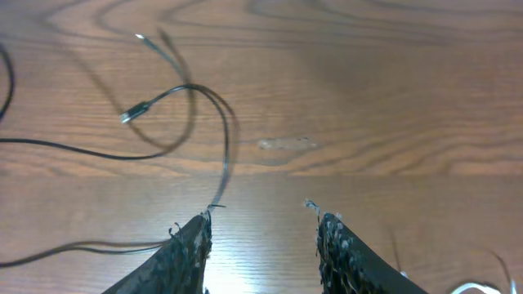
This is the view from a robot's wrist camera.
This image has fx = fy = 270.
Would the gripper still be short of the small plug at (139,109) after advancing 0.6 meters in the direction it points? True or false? false
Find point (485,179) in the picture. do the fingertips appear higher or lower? lower
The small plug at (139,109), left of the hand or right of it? left
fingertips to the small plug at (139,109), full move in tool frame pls left: 0.180 meters; down: 0.044 meters; forward: 0.307 meters
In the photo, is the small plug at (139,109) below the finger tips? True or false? false
